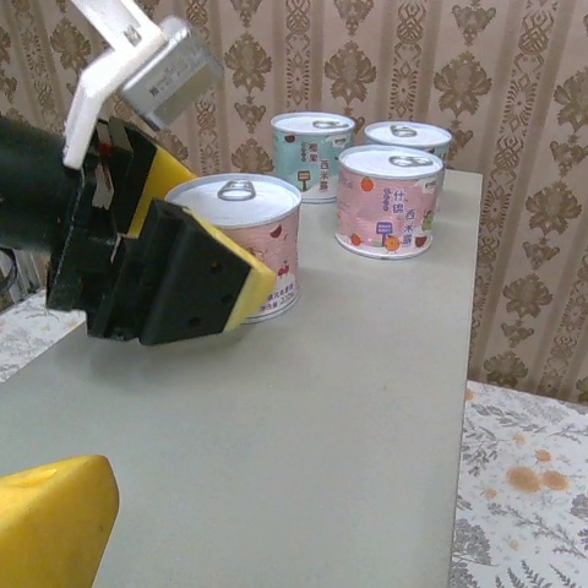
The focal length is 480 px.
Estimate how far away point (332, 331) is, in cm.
26.9
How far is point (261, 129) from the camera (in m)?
0.68
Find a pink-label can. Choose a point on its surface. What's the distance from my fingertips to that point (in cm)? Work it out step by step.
Where the fingertips would meet: pixel (353, 475), depth ≈ 9.3 cm
Pink-label can: pixel (388, 184), depth ≈ 31.8 cm
Ahead = object depth - fingertip depth = 31.8 - 9.3 = 22.5 cm
Right of the fingertips ≈ 2.6 cm
Down from the fingertips ≈ -10.8 cm
Distance = sqrt(ahead^2 + right^2 + down^2) = sqrt(22.5^2 + 2.6^2 + (-10.8)^2) = 25.1 cm
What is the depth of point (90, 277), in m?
0.21
